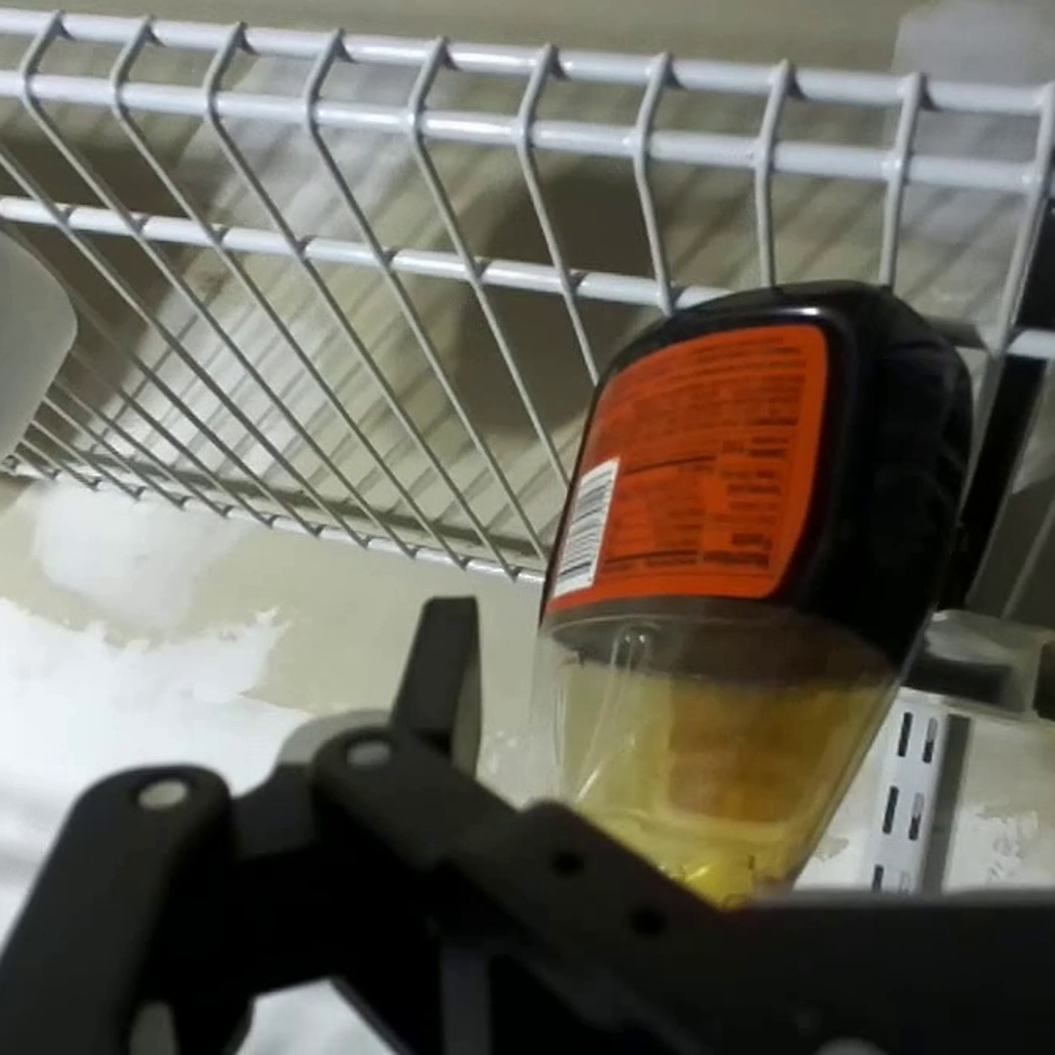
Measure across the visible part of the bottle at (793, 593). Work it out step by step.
Real size: about 8.5 cm
Edge pixels: (560, 531), (922, 628)
Size in the image = sqrt((922 - 560)^2 + (628 - 531)^2) = 375 px
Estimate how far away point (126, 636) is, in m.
0.568
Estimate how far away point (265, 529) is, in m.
0.578
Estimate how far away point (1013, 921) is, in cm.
9.4
